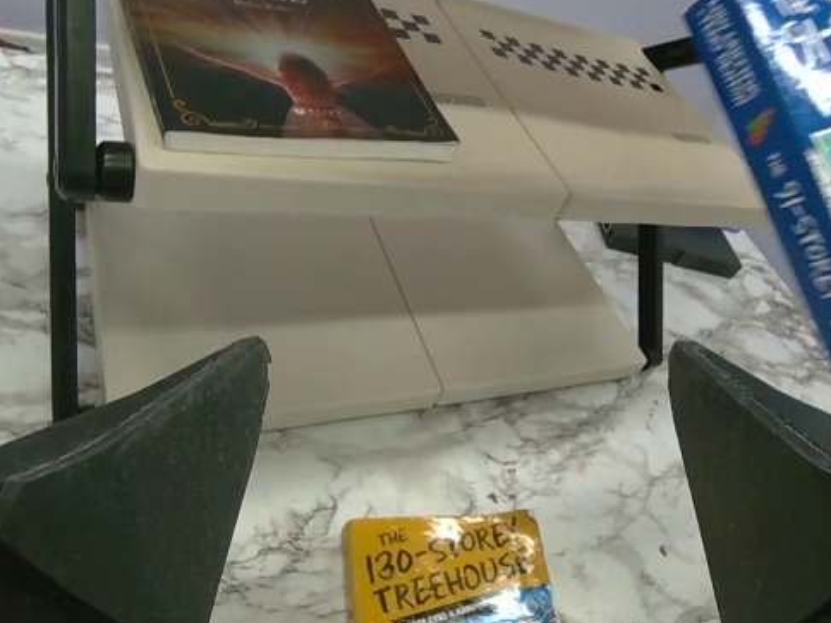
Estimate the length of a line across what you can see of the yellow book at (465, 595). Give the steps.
Real span: about 13.2 cm
Endpoints: (350, 601), (550, 592)
Span in pixels = sqrt((550 - 350)^2 + (601 - 592)^2) = 200 px
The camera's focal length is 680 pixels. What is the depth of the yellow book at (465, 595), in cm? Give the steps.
Distance = focal length * real span / span in pixels = 680 * 13.2 / 200 = 44.9 cm
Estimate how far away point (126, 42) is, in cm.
31.8
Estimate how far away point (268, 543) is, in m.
0.418
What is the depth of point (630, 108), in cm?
54.2
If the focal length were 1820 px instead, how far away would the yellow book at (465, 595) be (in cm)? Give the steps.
Distance = focal length * real span / span in pixels = 1820 * 13.2 / 200 = 120.1 cm
